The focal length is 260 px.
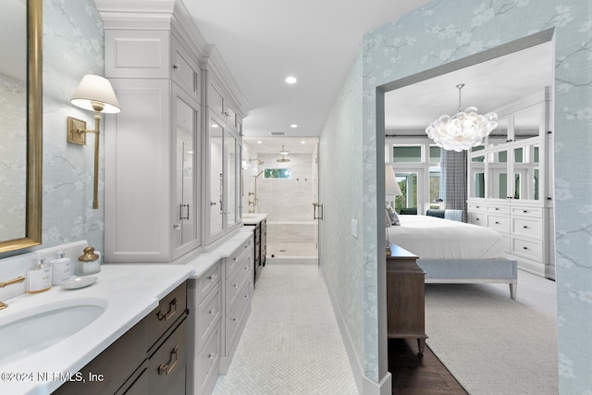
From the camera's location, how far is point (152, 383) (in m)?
1.05

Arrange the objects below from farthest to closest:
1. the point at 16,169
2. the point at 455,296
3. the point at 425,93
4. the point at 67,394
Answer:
the point at 425,93 → the point at 455,296 → the point at 16,169 → the point at 67,394

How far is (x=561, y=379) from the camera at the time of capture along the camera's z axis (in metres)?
1.03

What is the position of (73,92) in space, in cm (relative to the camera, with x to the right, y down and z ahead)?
(-112, -53, 131)

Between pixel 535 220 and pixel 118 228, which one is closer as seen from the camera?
pixel 118 228

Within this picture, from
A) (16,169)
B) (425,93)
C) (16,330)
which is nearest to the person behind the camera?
(16,330)

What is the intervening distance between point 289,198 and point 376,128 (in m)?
5.79

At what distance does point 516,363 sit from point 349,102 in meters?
2.45

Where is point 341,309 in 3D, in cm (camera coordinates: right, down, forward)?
(44, 109, 253)

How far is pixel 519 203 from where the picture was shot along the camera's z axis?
4266 mm

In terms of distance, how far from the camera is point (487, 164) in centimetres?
500

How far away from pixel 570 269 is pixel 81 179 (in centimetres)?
223

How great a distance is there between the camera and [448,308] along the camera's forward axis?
2.95m

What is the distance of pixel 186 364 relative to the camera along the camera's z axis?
141 cm

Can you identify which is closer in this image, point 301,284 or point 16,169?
point 16,169

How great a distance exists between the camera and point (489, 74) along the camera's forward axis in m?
3.32

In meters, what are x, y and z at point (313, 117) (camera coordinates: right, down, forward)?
(0.24, -1.11, 3.63)

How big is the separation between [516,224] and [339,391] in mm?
4306

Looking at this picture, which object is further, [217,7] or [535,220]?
[535,220]

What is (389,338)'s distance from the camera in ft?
7.24

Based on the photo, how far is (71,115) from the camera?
1302 mm

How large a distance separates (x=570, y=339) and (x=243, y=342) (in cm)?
218

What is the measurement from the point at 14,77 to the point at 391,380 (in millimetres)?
2605
